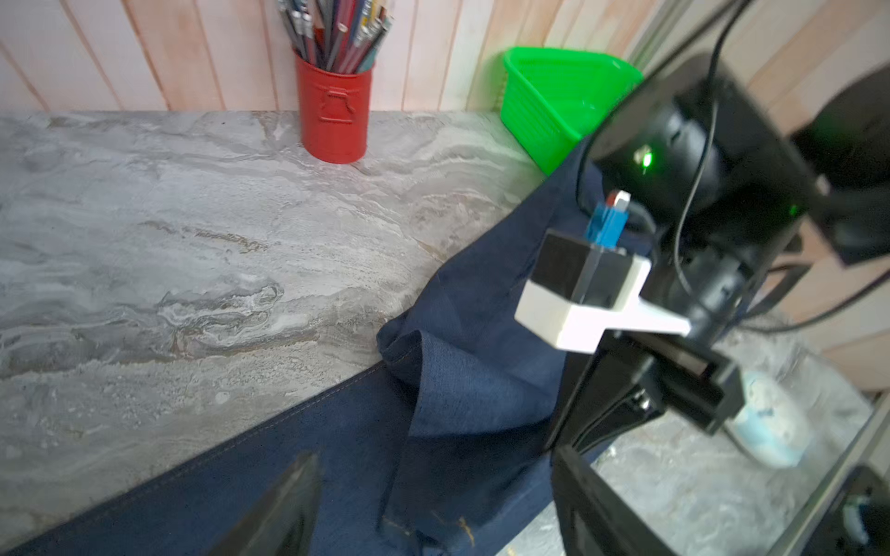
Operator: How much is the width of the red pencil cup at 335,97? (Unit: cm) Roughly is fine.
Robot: Maybe 8 centimetres.
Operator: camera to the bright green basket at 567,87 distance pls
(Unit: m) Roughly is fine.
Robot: Approximately 0.66 metres.
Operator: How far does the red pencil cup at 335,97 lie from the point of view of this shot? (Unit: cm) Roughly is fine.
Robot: It's 37 centimetres away.
